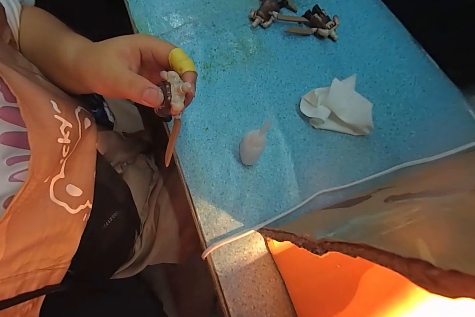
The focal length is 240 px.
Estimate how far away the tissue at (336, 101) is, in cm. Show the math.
Endpoints: (299, 105), (372, 105)
True span ≈ 9.4 cm
Apparent span = 372 - 299 = 73 px
Distance = focal length * true span / apparent span = 240 * 9.4 / 73 = 30.9 cm
